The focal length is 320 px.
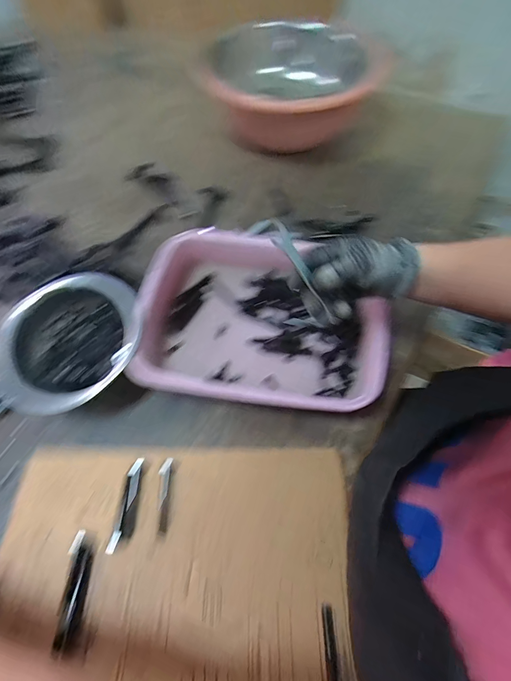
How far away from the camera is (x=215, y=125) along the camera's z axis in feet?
2.104

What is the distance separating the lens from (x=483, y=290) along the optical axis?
1.066ft

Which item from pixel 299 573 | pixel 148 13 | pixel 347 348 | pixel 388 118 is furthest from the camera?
pixel 148 13

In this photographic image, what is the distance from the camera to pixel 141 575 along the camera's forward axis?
328 millimetres

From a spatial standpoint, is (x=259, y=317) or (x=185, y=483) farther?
(x=259, y=317)

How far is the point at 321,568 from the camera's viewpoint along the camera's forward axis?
33.5 cm

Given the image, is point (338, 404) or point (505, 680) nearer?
point (505, 680)

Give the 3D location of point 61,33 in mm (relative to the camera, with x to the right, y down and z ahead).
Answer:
(-805, -1274, 1308)

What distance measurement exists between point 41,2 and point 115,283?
5.197 feet

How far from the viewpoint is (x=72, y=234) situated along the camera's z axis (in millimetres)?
581

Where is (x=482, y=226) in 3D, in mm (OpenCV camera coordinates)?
(723, -363, 1003)

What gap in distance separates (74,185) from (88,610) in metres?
0.694

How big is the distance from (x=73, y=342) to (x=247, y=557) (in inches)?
14.09

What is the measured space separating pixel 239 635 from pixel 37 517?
25.6 cm

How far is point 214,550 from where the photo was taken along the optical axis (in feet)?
1.123

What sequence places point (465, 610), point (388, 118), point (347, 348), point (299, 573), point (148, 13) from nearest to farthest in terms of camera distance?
1. point (465, 610)
2. point (299, 573)
3. point (347, 348)
4. point (388, 118)
5. point (148, 13)

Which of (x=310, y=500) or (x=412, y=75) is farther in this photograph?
(x=412, y=75)

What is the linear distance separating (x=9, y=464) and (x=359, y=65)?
975 millimetres

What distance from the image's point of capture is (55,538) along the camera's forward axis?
13.88 inches

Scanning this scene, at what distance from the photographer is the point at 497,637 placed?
0.472 feet

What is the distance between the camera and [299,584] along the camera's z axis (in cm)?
32.9

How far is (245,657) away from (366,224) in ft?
2.009

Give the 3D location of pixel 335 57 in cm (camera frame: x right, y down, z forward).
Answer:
(17.8, -63.3, 70.5)
